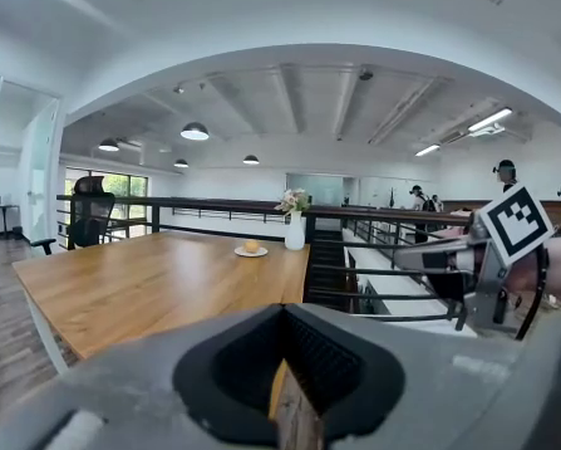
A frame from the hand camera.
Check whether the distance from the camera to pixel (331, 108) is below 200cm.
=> no
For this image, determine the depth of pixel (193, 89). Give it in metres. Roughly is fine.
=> Maybe 3.43m.
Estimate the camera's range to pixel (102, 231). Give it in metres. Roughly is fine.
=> Depth: 1.23m.
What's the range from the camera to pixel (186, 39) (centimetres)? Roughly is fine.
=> Roughly 114cm from the viewpoint.
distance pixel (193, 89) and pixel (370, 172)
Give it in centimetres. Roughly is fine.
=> Somewhere around 579cm.
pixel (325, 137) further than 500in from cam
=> no
